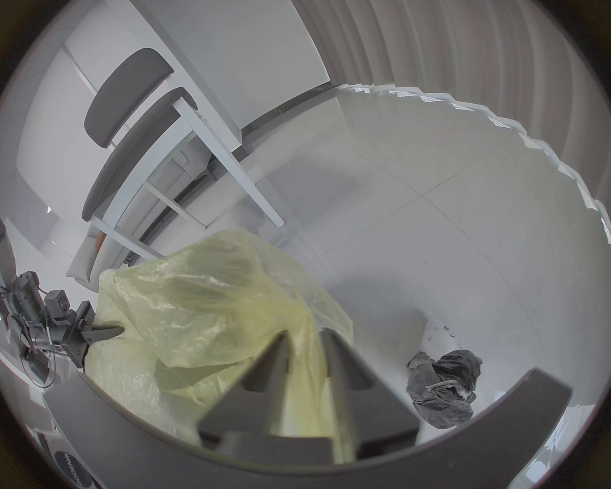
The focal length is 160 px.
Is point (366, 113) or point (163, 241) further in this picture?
point (163, 241)

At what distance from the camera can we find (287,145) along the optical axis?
85.4 centimetres

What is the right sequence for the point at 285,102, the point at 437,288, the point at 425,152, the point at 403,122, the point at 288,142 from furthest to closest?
the point at 285,102
the point at 288,142
the point at 403,122
the point at 425,152
the point at 437,288

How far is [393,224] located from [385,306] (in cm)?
18.9

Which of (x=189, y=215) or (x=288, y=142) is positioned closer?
(x=189, y=215)

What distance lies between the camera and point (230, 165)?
335mm

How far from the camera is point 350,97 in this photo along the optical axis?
0.983 metres

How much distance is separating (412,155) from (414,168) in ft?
0.235

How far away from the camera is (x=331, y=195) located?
0.493 meters

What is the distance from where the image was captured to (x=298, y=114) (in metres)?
1.175

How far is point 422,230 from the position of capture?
317 mm

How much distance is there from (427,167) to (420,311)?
1.318 feet

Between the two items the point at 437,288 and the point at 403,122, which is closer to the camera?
the point at 437,288

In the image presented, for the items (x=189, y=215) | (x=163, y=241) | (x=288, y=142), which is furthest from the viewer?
(x=163, y=241)

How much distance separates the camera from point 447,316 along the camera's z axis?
22.1 centimetres

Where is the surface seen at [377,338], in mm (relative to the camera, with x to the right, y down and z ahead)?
(131, 169, 261)

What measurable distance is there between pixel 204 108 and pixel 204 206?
25.28 inches

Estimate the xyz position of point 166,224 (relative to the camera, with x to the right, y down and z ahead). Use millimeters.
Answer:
(-1272, -186, 1229)

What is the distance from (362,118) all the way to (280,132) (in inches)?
24.76

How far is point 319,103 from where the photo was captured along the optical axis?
3.819ft

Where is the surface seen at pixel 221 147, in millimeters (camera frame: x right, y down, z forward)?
(-178, -207, 298)

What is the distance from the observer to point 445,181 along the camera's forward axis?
0.342 metres

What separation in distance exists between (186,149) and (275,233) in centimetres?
93.4
